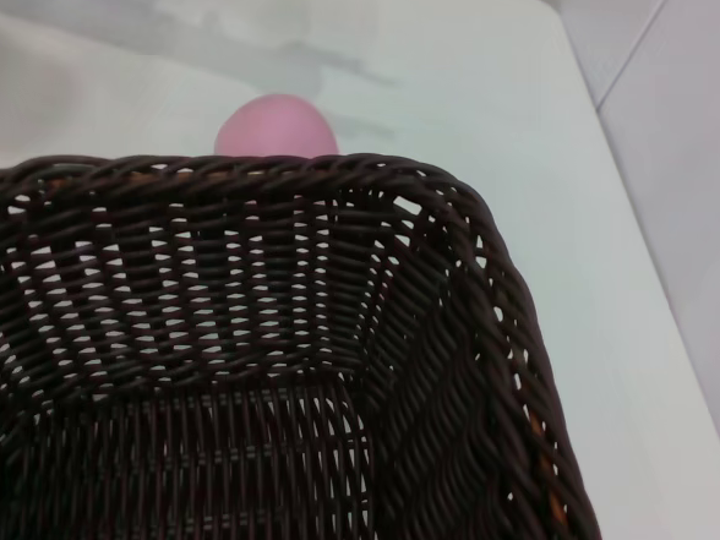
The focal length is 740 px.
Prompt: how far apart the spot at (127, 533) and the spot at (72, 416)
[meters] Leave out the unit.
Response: 0.058

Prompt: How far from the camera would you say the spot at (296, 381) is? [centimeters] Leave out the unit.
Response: 35.9

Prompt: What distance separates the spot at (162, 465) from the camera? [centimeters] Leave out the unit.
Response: 31.9

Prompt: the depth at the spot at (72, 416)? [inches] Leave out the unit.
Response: 12.8

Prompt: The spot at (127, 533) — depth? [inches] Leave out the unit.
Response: 11.8

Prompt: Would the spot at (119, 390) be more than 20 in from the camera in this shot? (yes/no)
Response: No.

